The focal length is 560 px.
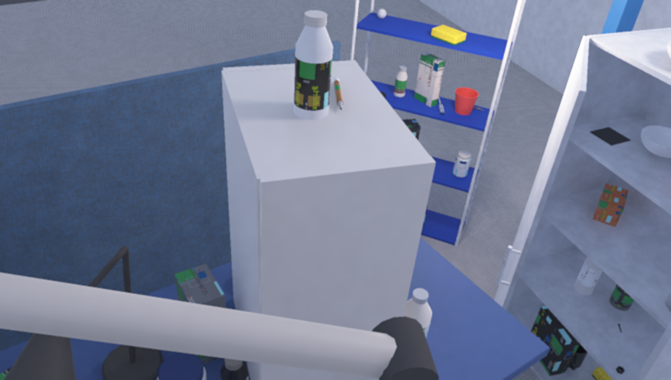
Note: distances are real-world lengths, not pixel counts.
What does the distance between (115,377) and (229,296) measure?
11.49 inches

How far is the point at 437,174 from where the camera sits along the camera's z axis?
240.3cm

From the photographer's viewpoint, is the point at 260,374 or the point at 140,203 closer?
the point at 260,374

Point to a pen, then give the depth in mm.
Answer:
[338, 93], 868 mm

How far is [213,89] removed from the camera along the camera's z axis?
4.491ft

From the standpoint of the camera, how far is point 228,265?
52.48 inches

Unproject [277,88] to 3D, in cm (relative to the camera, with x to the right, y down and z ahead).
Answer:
(-9.2, -16.1, 88.8)

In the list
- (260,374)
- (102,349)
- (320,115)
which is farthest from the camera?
(102,349)

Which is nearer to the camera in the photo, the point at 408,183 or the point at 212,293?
the point at 408,183

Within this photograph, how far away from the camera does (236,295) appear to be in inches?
46.08

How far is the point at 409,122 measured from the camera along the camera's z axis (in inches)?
92.37

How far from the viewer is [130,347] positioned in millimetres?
1060

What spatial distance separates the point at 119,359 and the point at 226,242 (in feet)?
2.028

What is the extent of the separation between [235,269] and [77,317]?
25.97 inches

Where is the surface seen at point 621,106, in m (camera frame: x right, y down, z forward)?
(0.873, -0.255, 1.713)

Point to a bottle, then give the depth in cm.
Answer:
(312, 68), 76.6 cm

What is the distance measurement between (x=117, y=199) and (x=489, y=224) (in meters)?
1.788

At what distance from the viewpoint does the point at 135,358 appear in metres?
1.077

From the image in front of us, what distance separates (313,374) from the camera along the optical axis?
0.940 metres
